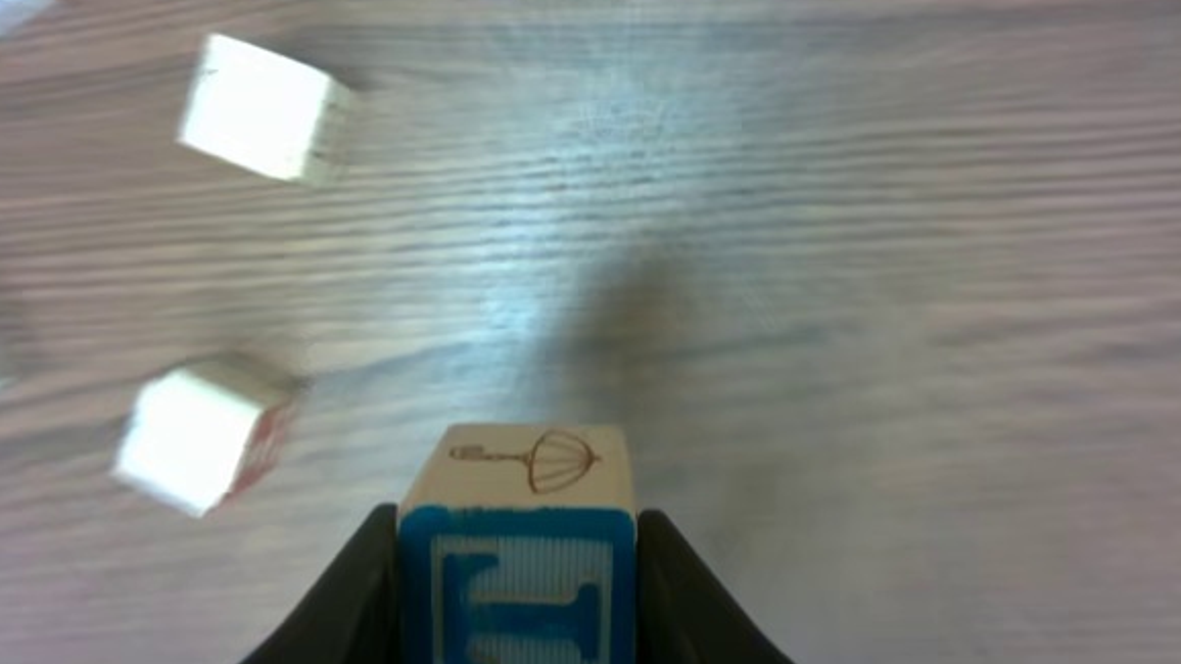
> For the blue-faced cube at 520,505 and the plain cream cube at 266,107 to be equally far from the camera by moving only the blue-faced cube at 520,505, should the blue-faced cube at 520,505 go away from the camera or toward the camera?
away from the camera
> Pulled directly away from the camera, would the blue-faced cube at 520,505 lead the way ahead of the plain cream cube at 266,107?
no
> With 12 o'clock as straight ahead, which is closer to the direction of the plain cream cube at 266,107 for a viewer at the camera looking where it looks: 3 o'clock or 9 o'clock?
9 o'clock
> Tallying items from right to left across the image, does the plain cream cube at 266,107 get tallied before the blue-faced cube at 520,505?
no
